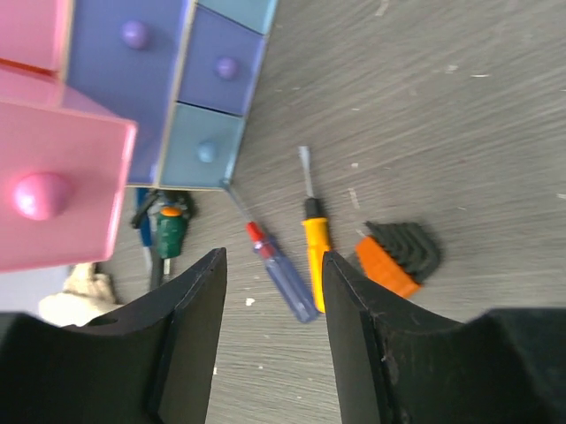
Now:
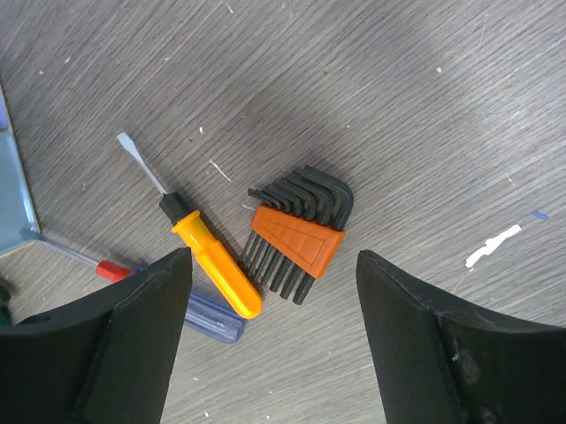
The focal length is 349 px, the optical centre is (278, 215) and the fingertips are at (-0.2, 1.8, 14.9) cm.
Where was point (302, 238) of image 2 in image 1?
[385, 274]
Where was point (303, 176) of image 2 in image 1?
[409, 230]
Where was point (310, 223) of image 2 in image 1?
[398, 266]
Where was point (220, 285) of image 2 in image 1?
[314, 277]
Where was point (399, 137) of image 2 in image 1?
[501, 235]
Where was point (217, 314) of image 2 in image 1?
[303, 297]
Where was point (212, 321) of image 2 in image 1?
[298, 300]
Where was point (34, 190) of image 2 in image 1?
[239, 158]
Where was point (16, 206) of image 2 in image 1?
[223, 164]
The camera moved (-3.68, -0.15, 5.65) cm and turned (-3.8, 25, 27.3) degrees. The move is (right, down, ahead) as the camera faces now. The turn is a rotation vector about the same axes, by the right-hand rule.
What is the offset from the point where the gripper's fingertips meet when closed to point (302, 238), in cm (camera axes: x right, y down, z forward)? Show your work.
Match in image 1: (385, 274)
Lens distortion: small
Corrected for the turn = (385, 274) rotated by (3.8, -25, -27.3) degrees = (244, 231)
Disparity in x = 244 - 302 = -58 px
Pixels from centre = 244 - 278 = -34 px
Depth = (focal length * move right - pixels from centre * move ahead) / disparity = (349 * (-3.68) - (-34) * 5.65) / (-58) = (-1284.32 - (-192.1)) / (-58) = -1092.22 / (-58) = 18.8 cm
Right of the camera = (x - centre x) * depth / focal length = (302 - 278) * 18.8 / 349 = 1.3 cm
Down from the camera = (y - centre y) * depth / focal length = (238 - 215) * 18.8 / 349 = 1.2 cm
From the fingertips = (right, down, depth) - fingertips = (1.3, 1.2, 18.8) - (-0.2, 1.8, 14.9) = (1.5, -0.6, 3.9) cm
Would closing now pinch that exact spot? no
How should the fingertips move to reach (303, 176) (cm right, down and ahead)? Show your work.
Match in image 1: (409, 230)
Lens distortion: small
Corrected for the turn = (409, 230) rotated by (3.8, -25, -27.3) degrees = (244, 184)
Disparity in x = 244 - 303 = -59 px
Pixels from centre = 244 - 278 = -34 px
Depth = (focal length * move right - pixels from centre * move ahead) / disparity = (349 * (-3.68) - (-34) * 5.65) / (-59) = (-1284.32 - (-192.1)) / (-59) = -1092.22 / (-59) = 18.5 cm
Right of the camera = (x - centre x) * depth / focal length = (303 - 278) * 18.5 / 349 = 1.3 cm
Down from the camera = (y - centre y) * depth / focal length = (176 - 215) * 18.5 / 349 = -2.1 cm
From the fingertips = (right, down, depth) - fingertips = (1.3, -2.1, 18.5) - (-0.2, 1.8, 14.9) = (1.5, -3.9, 3.6) cm
Would closing now pinch that exact spot? no
